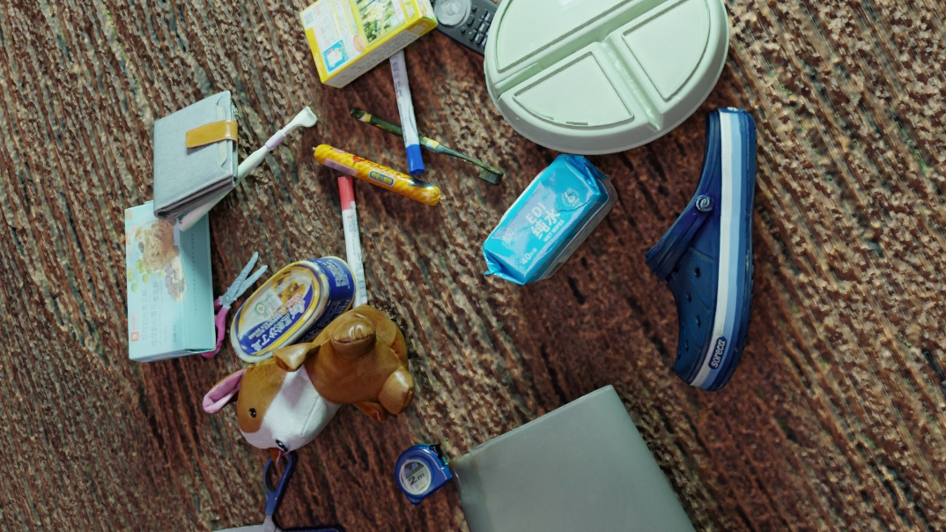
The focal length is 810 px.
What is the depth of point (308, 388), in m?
0.743
